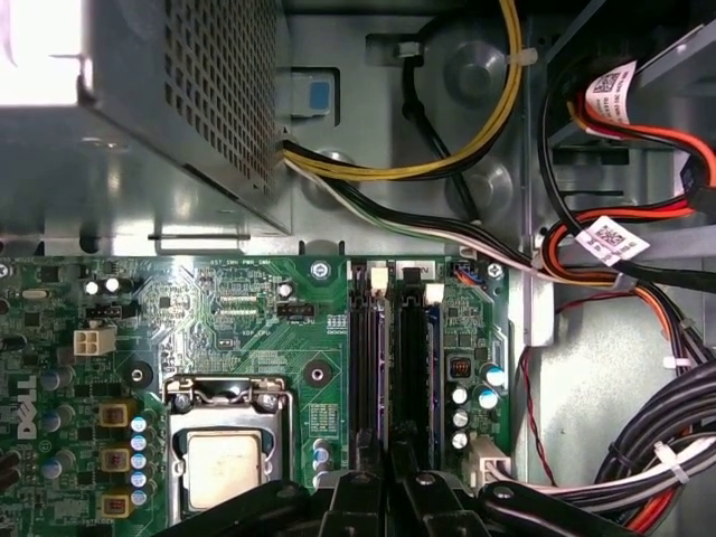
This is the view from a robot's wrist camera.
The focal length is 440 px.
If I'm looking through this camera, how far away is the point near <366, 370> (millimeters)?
172
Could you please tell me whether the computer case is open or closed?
The computer case is open, with its insides exposed.
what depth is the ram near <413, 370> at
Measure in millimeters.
173
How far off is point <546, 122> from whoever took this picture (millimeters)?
138
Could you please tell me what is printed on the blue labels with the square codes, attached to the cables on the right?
Those labels are white, not blue.
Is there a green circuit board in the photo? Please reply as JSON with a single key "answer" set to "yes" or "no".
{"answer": "yes"}
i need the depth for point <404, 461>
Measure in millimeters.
127
